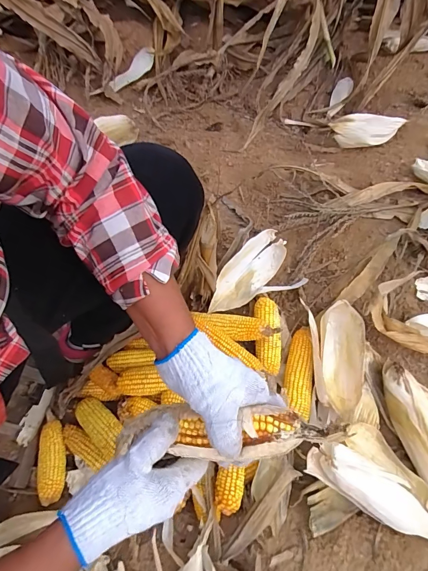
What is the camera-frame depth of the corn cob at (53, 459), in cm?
64.0
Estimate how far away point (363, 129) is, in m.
0.916
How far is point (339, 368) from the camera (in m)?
0.669
